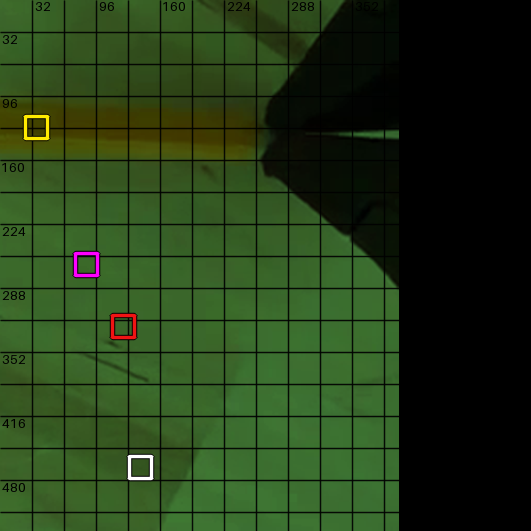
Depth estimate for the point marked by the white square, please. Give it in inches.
4.4 inches
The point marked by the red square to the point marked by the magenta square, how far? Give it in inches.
0.5 inches
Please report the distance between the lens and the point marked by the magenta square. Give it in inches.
4.2 inches
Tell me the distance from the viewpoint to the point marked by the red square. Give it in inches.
4.2 inches
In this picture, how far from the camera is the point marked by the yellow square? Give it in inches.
3.9 inches
